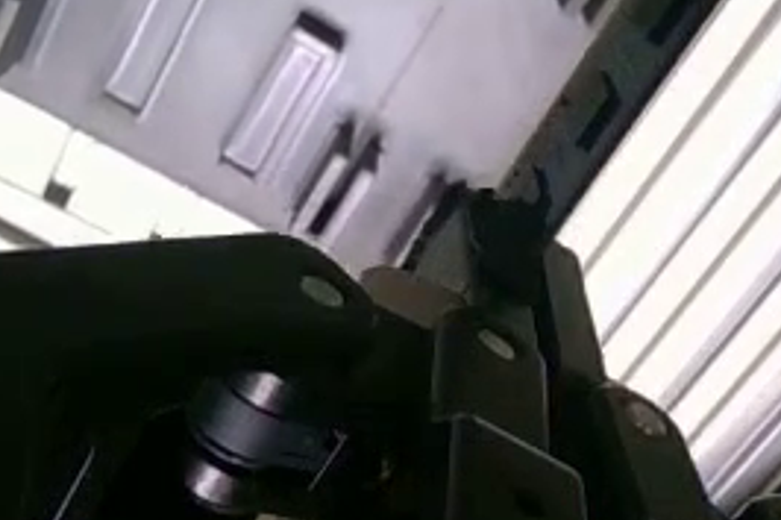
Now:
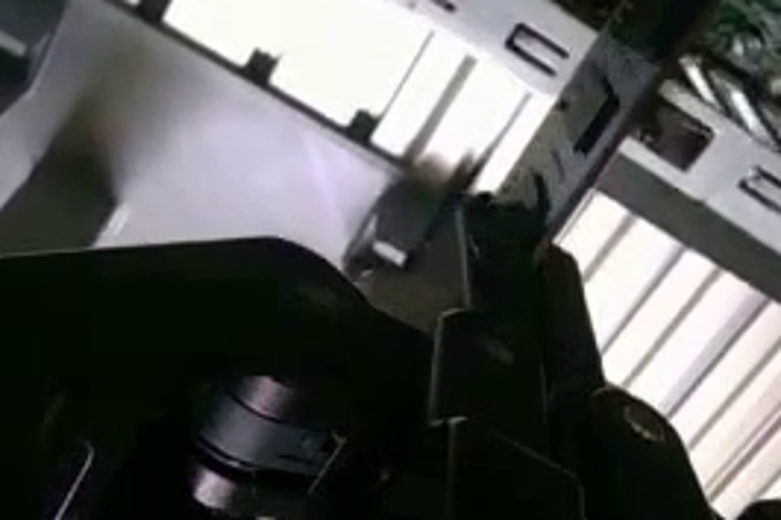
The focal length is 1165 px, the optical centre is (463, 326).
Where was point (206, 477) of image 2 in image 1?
on the gripper
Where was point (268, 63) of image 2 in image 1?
out of view
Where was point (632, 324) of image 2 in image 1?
out of view
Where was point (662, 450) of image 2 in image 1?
on the gripper
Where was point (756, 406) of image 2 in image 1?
out of view
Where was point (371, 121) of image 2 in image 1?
out of view
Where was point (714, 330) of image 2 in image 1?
out of view
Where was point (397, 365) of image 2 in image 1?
on the gripper
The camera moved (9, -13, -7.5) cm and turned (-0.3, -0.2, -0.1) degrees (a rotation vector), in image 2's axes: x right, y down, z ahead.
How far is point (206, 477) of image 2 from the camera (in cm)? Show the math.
In image 1: it moves with the camera, so can't triangulate
Depth ≈ 10.4 cm
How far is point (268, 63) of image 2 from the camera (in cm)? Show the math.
In image 1: out of view, so can't triangulate
Depth ≈ 38.8 cm
